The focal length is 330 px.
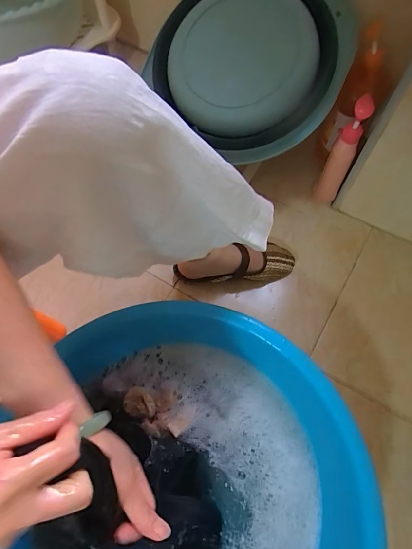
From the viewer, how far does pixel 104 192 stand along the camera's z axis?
0.927 feet

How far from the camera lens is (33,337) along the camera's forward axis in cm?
28.1

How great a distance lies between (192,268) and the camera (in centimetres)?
62.0

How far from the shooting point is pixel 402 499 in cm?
53.6

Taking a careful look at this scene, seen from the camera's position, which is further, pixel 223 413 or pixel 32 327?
pixel 223 413

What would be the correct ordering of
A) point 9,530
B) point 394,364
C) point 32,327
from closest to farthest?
point 9,530 < point 32,327 < point 394,364

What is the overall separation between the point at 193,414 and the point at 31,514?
324 mm

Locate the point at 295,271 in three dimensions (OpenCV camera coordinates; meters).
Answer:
(0.185, -0.006, 0.690)

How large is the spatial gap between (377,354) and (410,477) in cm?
20.2

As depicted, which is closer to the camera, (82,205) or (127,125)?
(127,125)

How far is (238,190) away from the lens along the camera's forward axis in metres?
0.338

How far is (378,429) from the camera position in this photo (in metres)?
0.580

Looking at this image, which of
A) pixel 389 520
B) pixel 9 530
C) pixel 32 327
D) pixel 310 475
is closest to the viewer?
pixel 9 530

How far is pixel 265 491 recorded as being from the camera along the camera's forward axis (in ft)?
1.576

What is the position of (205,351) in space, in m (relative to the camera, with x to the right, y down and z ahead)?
(0.000, 0.129, 0.556)

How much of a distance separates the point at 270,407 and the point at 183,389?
0.142m

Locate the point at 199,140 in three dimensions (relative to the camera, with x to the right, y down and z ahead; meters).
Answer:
(-0.005, -0.118, 0.294)

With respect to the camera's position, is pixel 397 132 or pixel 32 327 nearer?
pixel 32 327

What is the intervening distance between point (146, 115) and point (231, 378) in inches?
16.69

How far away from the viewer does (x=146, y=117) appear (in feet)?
0.835

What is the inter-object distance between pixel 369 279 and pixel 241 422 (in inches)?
15.55

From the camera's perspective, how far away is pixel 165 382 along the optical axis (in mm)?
545
